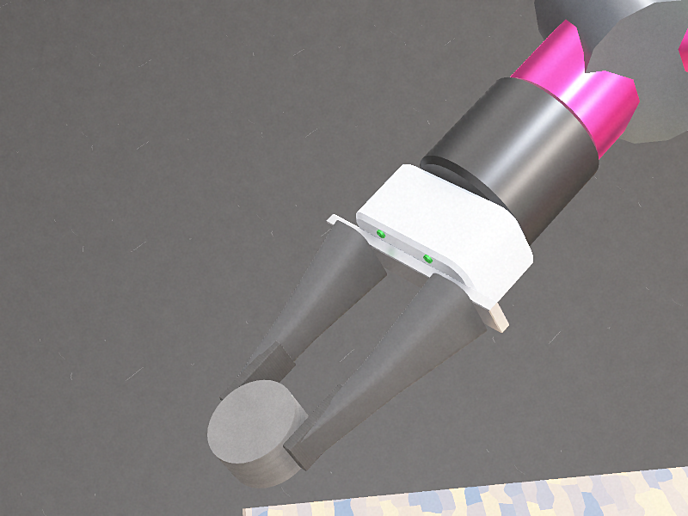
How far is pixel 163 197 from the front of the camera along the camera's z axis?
102.55 inches

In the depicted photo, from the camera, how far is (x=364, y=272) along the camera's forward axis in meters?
0.65

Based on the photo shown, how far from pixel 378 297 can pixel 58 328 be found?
0.57 meters

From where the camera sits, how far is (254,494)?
197.2 cm

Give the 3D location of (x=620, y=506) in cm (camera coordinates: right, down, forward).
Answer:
(16.5, 14.8, 77.9)

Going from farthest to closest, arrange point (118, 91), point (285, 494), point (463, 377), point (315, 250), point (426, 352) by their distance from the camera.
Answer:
point (118, 91), point (315, 250), point (463, 377), point (285, 494), point (426, 352)

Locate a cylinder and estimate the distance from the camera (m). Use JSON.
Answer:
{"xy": [256, 433], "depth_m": 0.598}

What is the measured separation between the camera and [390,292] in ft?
7.70

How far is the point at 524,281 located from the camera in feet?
7.76

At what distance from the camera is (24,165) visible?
8.889 feet

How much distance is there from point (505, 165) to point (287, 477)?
0.18 metres

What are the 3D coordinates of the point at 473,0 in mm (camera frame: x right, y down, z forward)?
(323, -643, 3262)

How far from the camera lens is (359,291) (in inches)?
25.80

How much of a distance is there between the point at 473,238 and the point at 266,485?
0.489 ft

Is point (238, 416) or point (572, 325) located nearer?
point (238, 416)

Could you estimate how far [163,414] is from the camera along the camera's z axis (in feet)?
6.93

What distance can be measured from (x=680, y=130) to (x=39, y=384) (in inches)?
65.98

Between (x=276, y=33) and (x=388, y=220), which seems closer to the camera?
(x=388, y=220)
